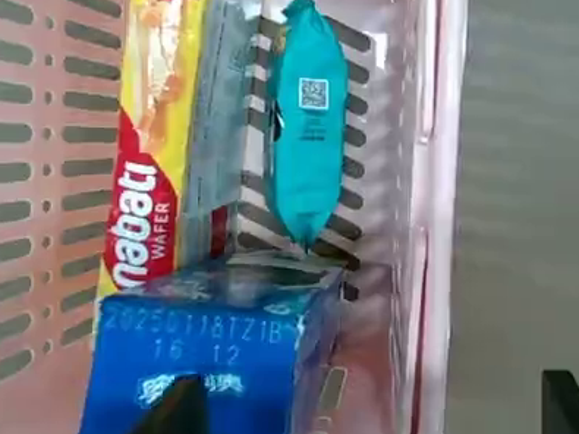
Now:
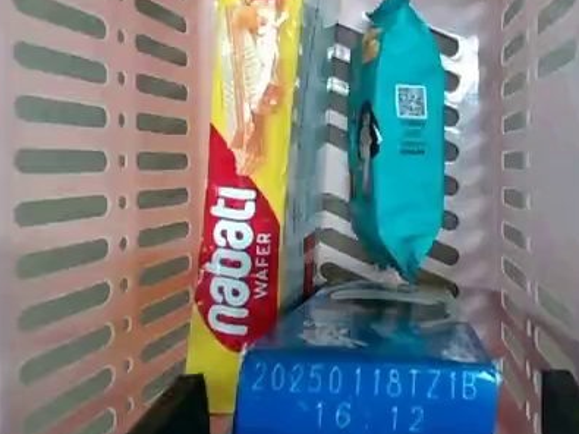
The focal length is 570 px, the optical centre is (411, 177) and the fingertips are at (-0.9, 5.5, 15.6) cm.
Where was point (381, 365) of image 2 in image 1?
[208, 313]
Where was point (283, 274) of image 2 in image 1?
[182, 240]
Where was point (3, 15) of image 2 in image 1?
out of view
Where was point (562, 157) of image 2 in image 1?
[408, 153]
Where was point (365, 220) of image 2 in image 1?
[271, 197]
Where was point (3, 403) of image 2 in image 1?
out of view
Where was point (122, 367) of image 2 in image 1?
[41, 313]
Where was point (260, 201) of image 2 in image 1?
[159, 176]
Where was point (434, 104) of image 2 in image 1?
[336, 97]
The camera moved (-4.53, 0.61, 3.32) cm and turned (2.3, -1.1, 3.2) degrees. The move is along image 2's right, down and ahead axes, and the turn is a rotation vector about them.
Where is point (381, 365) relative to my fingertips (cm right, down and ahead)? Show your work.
Match in image 1: (208, 313)
Lens distortion: small
With the camera's turn undone = (208, 313) rotated by (-2.3, 1.1, -3.2) degrees = (227, 347)
Parallax in x = 227 - 381 = -154 px
Pixels from centre = 227 - 411 = -184 px
Depth = (focal length · move right - pixels from centre · move ahead) / parallax = (570 · (-4.53) - (-184) · 3.32) / (-154) = (-2582.1 - (-610.88)) / (-154) = -1971.22 / (-154) = 12.8 cm
Right of the camera = (x - centre x) · depth / focal length = (381 - 411) · 12.8 / 570 = -0.7 cm
Down from the camera = (y - centre y) · depth / focal length = (365 - 177) · 12.8 / 570 = 4.2 cm
From the fingertips = (right, down, depth) - fingertips = (-0.7, 4.2, 12.8) - (-0.9, 5.5, 15.6) = (0.2, -1.3, -2.8) cm
Between the fingers? maybe
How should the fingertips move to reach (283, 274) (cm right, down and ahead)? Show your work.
Match in image 1: (182, 240)
Lens distortion: small
With the camera's turn undone = (182, 240) rotated by (-2.3, 1.1, -3.2) degrees = (198, 275)
Parallax in x = 198 - 283 = -85 px
Pixels from centre = 198 - 411 = -213 px
Depth = (focal length · move right - pixels from centre · move ahead) / parallax = (570 · (-4.53) - (-213) · 3.32) / (-85) = (-2582.1 - (-707.16)) / (-85) = -1874.94 / (-85) = 22.1 cm
Right of the camera = (x - centre x) · depth / focal length = (283 - 411) · 22.1 / 570 = -5.0 cm
Down from the camera = (y - centre y) · depth / focal length = (274 - 177) · 22.1 / 570 = 3.8 cm
From the fingertips = (right, down, depth) - fingertips = (-5.0, 3.8, 22.1) - (-0.9, 5.5, 15.6) = (-4.1, -1.7, 6.5) cm
Between the fingers? no
